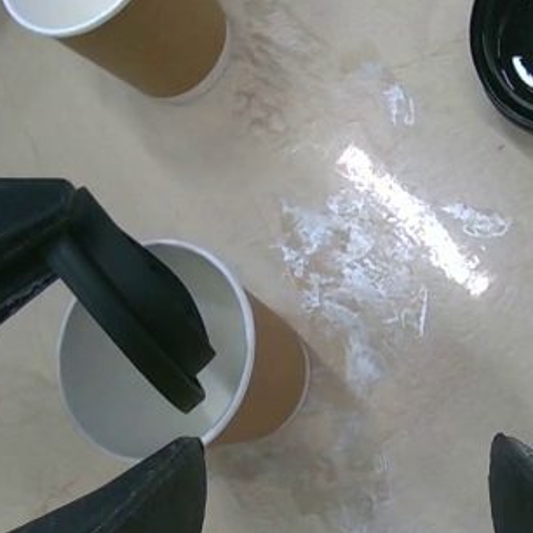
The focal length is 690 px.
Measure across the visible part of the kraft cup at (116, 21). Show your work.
Physical size: about 10.6 cm
Edge pixels: (18, 21), (227, 21)
Size in pixels = 227 - 18 = 209 px
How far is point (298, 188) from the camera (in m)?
0.355
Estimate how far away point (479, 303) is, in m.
0.318
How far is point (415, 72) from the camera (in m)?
0.343
